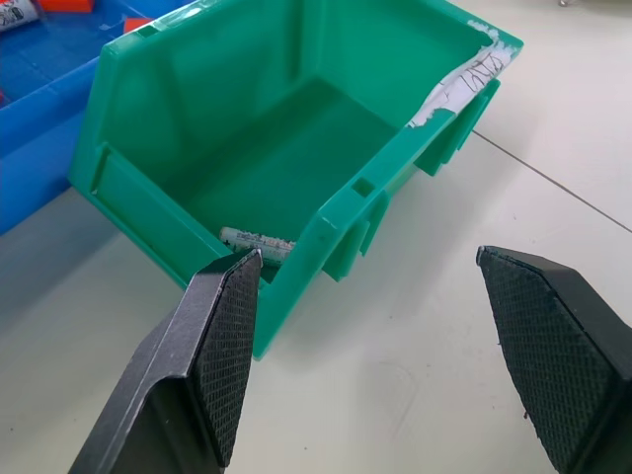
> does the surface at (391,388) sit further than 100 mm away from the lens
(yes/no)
yes
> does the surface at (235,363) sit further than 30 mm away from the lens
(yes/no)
yes
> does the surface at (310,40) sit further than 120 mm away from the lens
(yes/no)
yes
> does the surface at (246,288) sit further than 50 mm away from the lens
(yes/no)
yes
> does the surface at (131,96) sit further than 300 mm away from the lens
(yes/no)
no
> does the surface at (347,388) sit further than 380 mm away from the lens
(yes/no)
no
